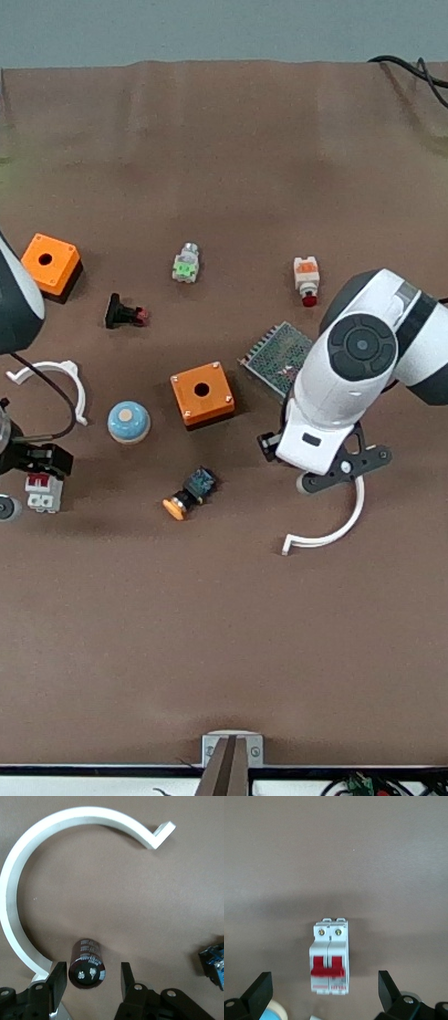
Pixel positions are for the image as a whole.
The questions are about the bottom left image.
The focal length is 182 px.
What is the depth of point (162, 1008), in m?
0.10
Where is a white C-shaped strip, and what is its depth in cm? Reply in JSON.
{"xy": [14, 889], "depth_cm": 15.7}
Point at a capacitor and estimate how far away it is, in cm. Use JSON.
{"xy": [87, 964], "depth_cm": 14.0}
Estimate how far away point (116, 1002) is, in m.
0.20
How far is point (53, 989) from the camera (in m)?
0.12
